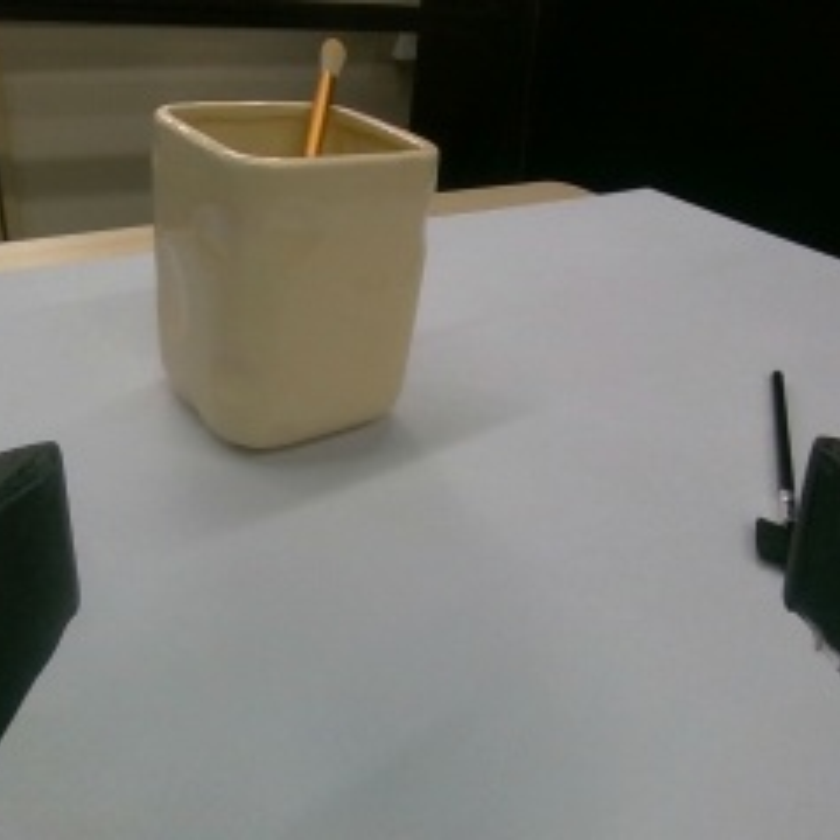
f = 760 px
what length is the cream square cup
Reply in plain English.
End to end, the cream square cup spans about 135 millimeters.

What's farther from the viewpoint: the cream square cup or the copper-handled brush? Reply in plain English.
As for the cream square cup and the copper-handled brush, the farther away is the copper-handled brush.

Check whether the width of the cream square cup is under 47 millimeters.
no

